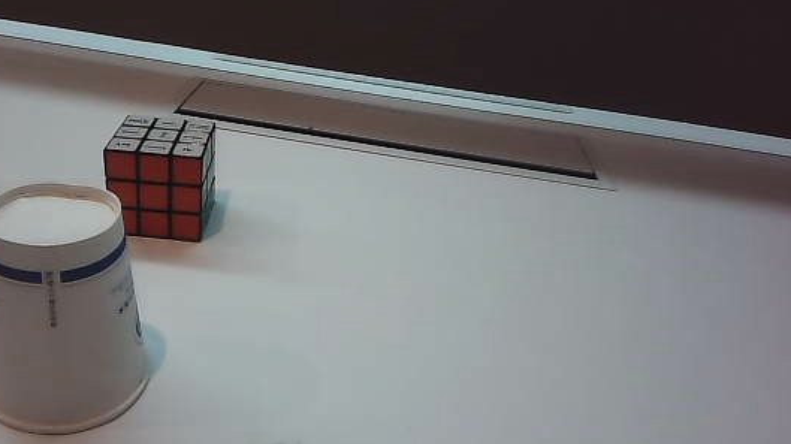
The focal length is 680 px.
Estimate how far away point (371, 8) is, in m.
0.658
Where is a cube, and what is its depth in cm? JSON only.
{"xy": [157, 157], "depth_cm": 39.7}
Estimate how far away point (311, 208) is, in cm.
48.1
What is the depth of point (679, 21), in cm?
62.7
